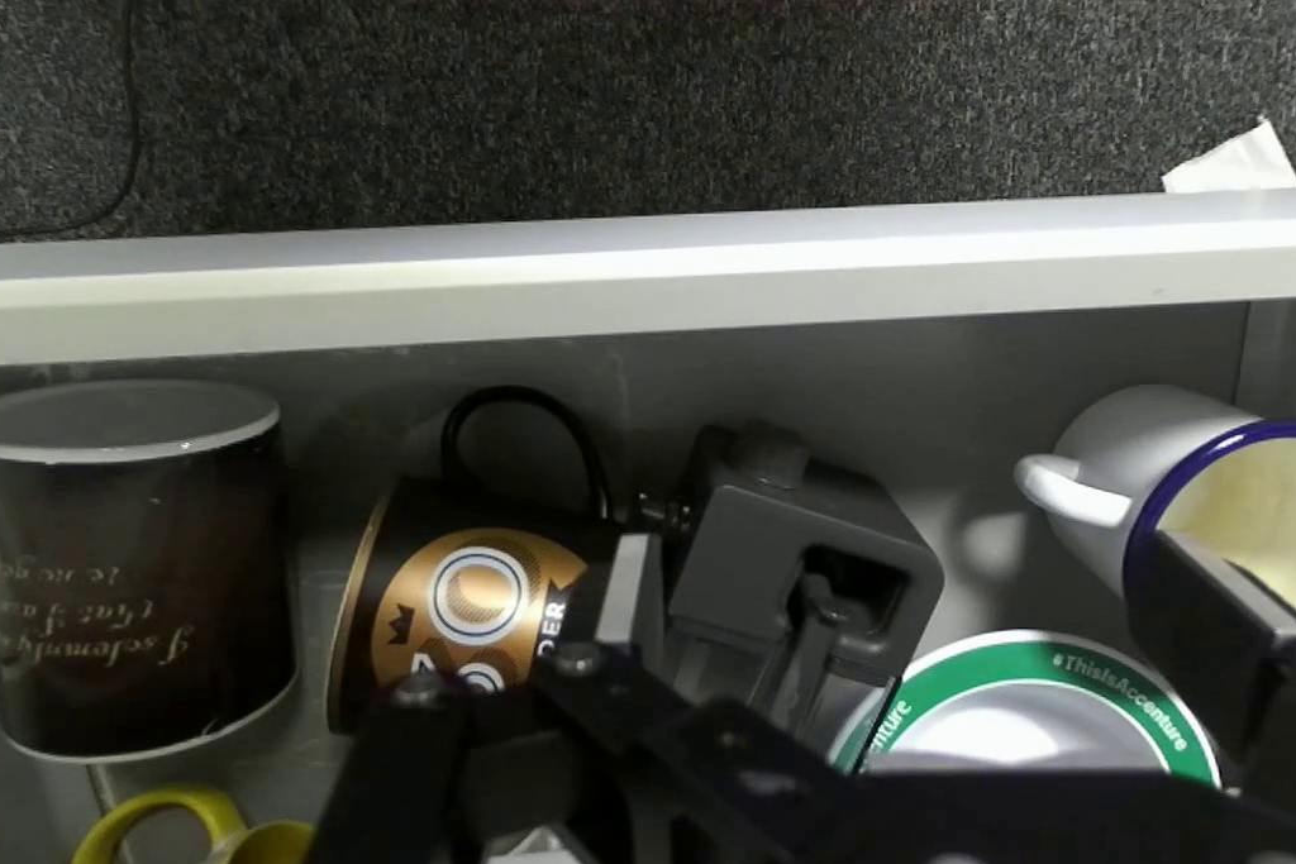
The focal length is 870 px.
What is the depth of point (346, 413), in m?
0.320
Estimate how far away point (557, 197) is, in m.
0.964
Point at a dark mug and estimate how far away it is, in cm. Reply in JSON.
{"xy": [127, 582], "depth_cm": 25.3}
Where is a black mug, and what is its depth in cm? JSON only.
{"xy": [462, 593], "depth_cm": 26.6}
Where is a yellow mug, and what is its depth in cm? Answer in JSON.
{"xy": [266, 850], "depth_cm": 33.4}
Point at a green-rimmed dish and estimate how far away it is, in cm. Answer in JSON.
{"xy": [1014, 660], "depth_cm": 33.9}
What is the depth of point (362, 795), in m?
0.089
